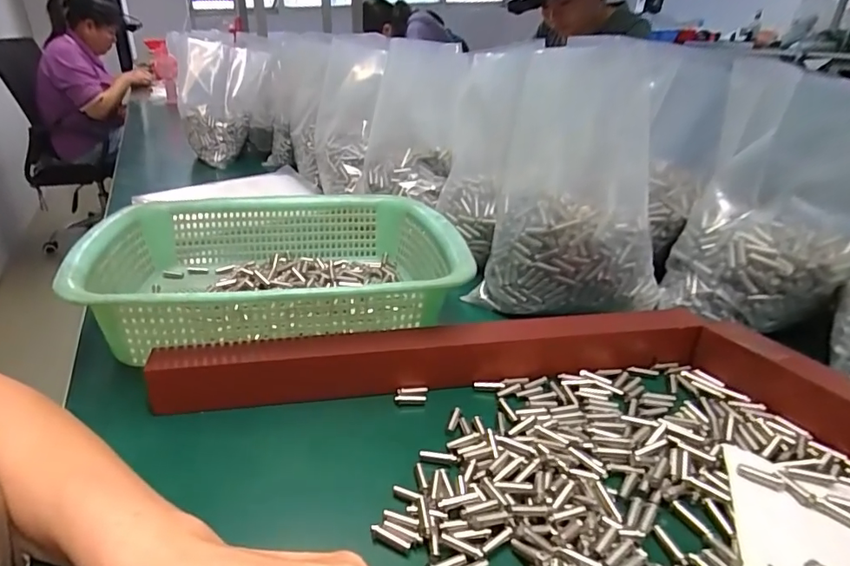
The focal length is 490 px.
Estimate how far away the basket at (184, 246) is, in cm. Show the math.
Endpoints: (59, 296), (465, 240)
Real size ≈ 35.6 cm
Apparent size = √((465 - 59)² + (296 - 240)²) = 410 px
Depth = focal length · real size / apparent size = 490 · 35.6 / 410 = 42.5 cm
